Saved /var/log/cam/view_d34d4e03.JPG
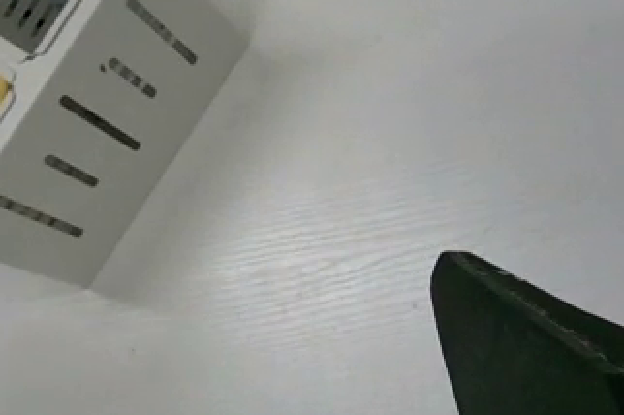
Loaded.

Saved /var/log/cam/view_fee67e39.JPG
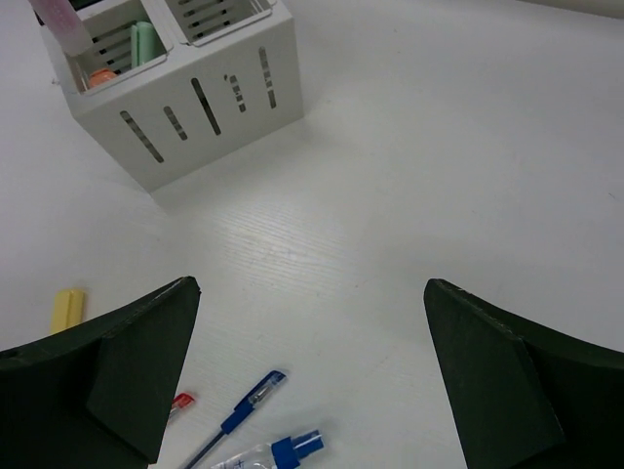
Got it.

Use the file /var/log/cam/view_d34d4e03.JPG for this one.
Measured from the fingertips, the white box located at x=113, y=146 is 0.295 metres away.
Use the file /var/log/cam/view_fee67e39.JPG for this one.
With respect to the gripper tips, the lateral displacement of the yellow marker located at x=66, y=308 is 0.220 metres left.
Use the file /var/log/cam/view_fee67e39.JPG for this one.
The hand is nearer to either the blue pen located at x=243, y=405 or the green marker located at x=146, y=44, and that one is the blue pen.
